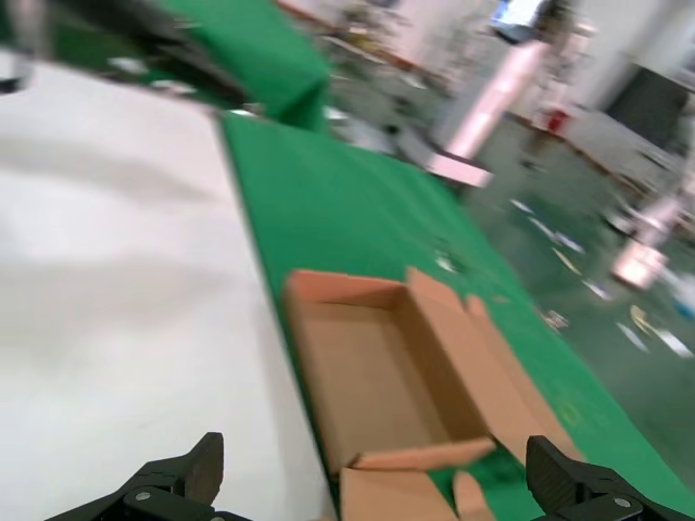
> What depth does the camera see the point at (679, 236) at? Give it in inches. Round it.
204 in.
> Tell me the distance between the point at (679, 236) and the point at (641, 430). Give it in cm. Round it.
414 cm.
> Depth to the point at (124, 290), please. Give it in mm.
441 mm.
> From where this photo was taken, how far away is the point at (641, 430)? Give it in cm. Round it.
217 cm.
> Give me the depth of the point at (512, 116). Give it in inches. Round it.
263 in.
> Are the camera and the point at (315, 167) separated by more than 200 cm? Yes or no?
No.
